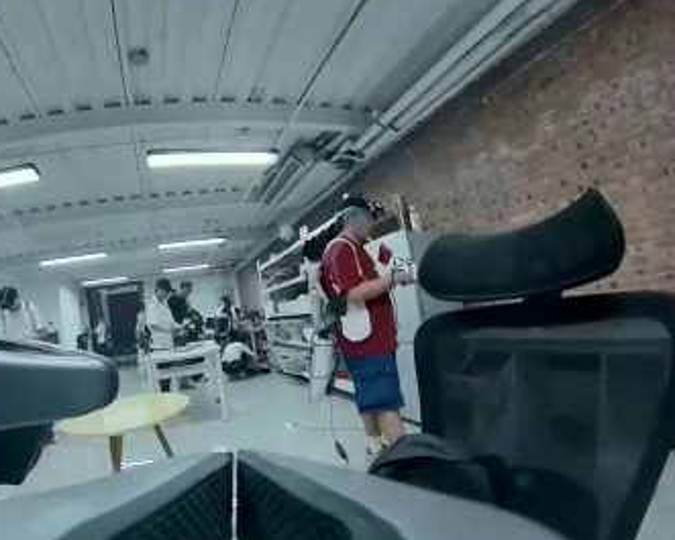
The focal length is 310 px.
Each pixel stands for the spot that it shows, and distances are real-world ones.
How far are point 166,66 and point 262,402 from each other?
3409 millimetres

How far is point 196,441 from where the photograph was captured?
2.212m

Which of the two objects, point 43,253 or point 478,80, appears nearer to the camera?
point 478,80

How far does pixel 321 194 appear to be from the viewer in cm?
421.9

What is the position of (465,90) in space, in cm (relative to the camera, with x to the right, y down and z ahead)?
(107.5, -139.2, 234.3)

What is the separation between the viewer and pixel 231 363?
15.083 ft

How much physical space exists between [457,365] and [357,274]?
1.027 m

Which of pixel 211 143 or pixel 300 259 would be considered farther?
pixel 300 259

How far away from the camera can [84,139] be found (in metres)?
2.006

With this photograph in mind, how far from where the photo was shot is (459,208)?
102.37 inches

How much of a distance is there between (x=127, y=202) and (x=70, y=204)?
77.3 cm

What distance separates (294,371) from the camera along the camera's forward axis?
4015 mm

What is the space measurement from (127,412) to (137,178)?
2.942 meters

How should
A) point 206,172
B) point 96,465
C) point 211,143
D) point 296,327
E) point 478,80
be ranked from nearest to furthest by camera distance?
1. point 96,465
2. point 478,80
3. point 211,143
4. point 206,172
5. point 296,327

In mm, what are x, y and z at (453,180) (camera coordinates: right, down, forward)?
(981, -737, 2616)

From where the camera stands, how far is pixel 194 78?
196.0 centimetres

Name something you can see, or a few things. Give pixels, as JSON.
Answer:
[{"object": "chair", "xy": [572, 388]}]

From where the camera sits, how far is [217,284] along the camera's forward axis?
4722 millimetres
